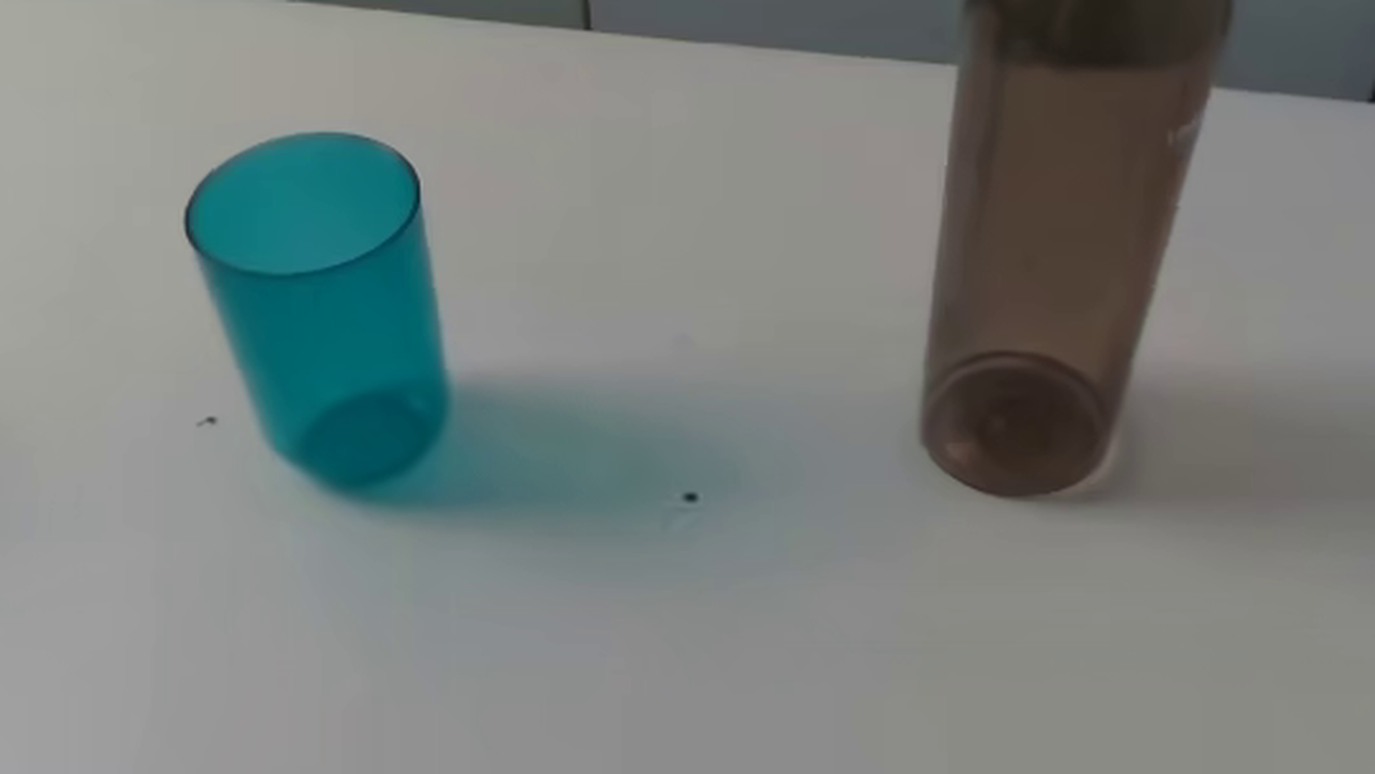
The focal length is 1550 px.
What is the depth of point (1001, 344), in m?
0.443
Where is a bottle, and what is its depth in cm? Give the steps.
Pixel: (1098, 6)
Edge pixels: (951, 169), (1178, 196)
Size in the image = sqrt((1178 - 951)**2 + (196 - 169)**2) = 229 px
Actual size ~ 5.8 cm
Depth = focal length * actual size / size in the image = 1550 * 5.8 / 229 = 39.3 cm
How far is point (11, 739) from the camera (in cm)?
44.3
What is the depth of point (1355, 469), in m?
0.487
